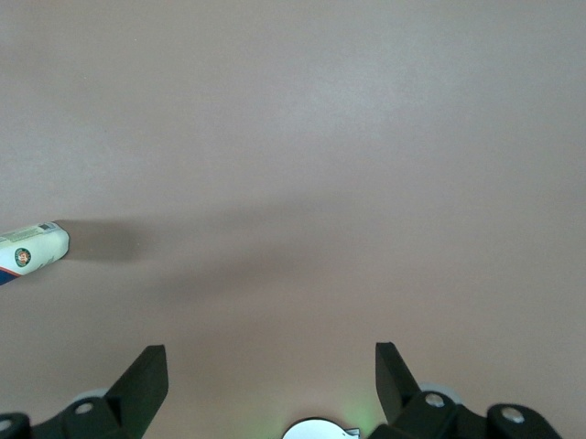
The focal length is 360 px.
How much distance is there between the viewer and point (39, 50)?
0.580 m

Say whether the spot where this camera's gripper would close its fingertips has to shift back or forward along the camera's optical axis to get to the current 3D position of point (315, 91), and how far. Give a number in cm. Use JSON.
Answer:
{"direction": "forward", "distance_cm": 41.8}

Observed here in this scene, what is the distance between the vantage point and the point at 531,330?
0.661 meters

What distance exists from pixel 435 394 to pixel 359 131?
532 mm

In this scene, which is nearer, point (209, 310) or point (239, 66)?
point (239, 66)

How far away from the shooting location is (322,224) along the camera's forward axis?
2.064ft

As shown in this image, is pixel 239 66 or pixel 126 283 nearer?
pixel 239 66

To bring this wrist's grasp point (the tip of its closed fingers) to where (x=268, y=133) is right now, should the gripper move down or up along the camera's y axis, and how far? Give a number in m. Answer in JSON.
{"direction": "up", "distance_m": 0.207}

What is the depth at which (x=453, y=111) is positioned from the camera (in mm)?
583

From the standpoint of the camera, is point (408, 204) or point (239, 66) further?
point (408, 204)

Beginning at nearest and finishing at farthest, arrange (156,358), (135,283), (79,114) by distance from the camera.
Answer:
(156,358), (79,114), (135,283)

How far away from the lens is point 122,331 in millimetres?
683

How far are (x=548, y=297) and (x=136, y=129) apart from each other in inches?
31.39

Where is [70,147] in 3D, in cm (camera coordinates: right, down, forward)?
(-39.3, -12.8, 61.2)

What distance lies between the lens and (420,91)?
0.578 metres

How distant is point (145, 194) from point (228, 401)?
1.448 ft

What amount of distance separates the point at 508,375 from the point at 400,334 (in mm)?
231

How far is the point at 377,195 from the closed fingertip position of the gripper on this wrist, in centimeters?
48.9

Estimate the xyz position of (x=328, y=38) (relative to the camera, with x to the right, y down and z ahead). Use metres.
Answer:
(0.053, -0.292, 0.564)

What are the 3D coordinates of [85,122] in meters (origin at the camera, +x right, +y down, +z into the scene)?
(-0.360, -0.170, 0.603)

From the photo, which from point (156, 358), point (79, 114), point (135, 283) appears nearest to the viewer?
point (156, 358)

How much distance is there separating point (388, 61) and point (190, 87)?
0.327 metres

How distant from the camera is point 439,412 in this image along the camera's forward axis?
98mm

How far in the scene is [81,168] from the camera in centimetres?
61.9

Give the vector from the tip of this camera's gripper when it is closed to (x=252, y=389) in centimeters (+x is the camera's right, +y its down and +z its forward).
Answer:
(-7.5, 27.6, 53.9)

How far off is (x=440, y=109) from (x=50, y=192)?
2.276ft

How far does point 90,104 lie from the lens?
596 millimetres
